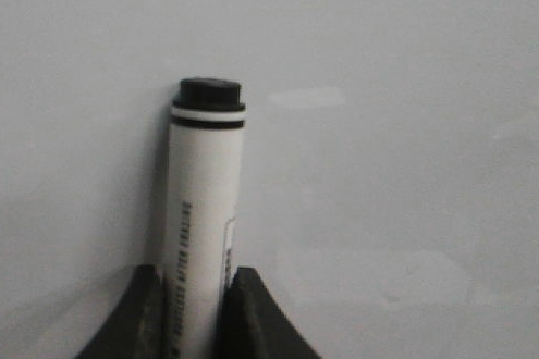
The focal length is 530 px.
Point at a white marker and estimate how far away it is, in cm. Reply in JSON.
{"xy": [207, 128], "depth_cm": 9.3}
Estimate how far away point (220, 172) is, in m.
0.095
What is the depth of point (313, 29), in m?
0.117
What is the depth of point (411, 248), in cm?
13.8
